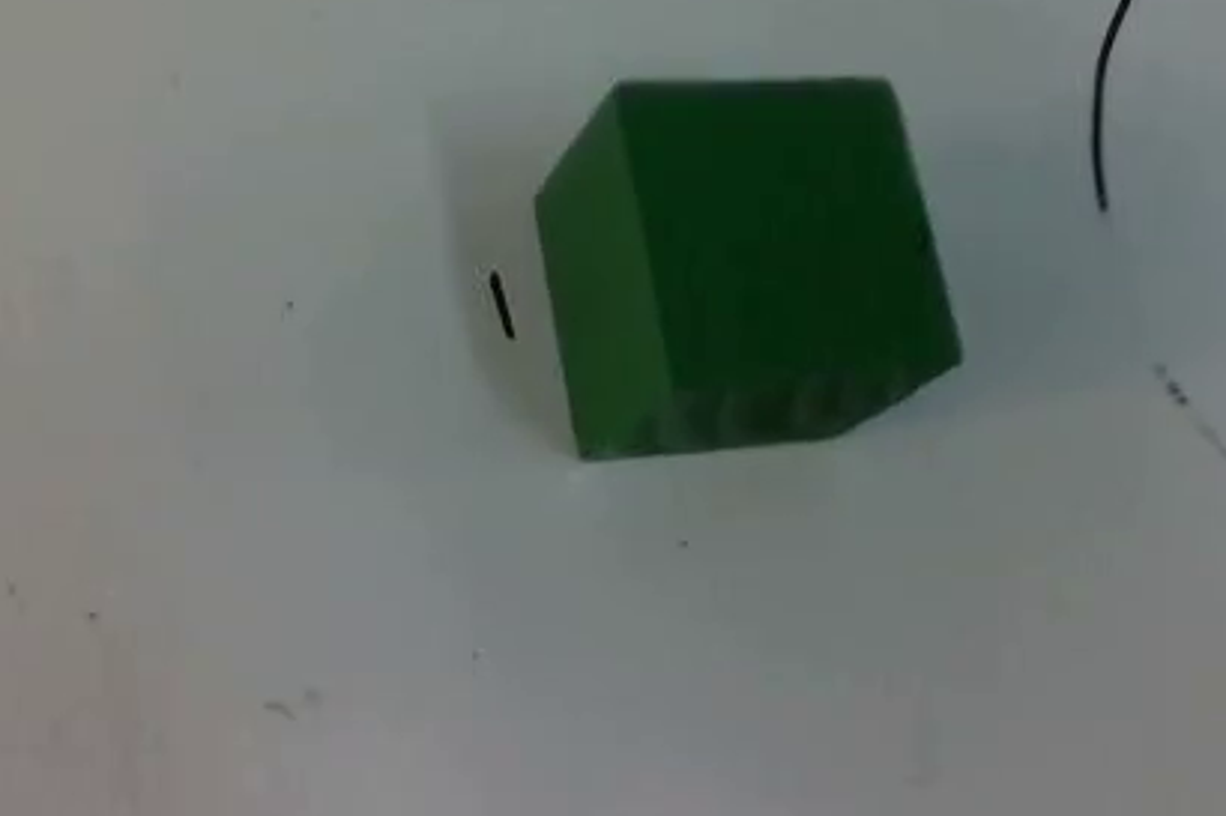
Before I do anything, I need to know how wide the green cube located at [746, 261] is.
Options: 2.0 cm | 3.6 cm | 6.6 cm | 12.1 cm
6.6 cm
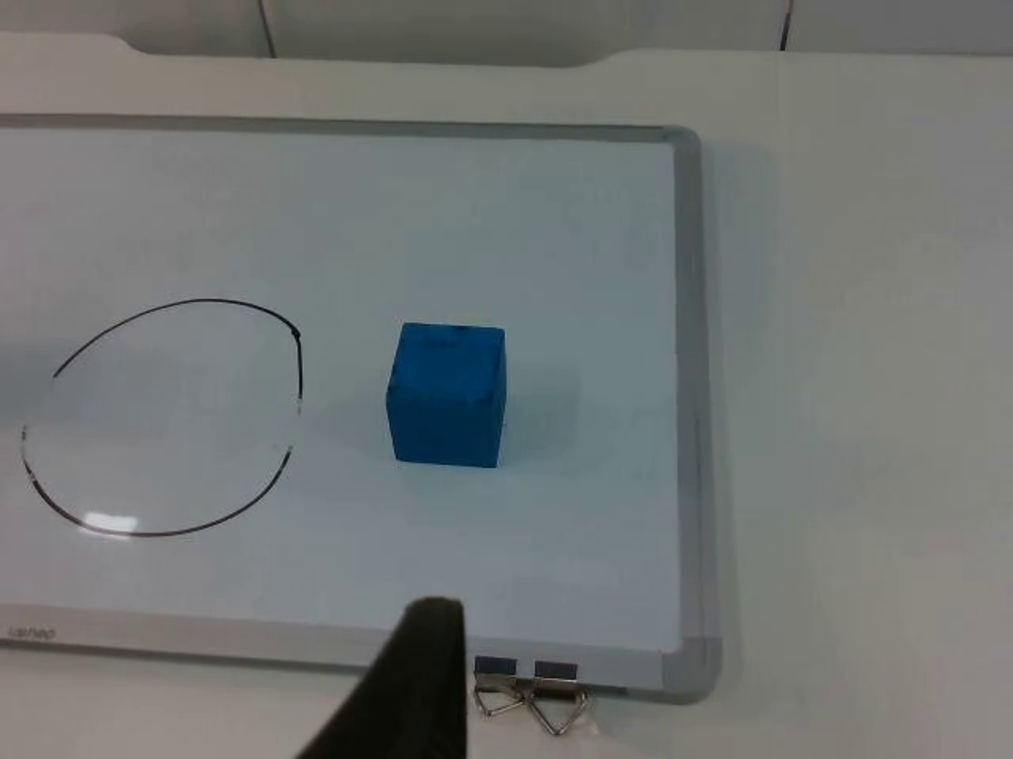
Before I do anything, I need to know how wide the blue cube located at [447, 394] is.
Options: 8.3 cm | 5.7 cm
5.7 cm
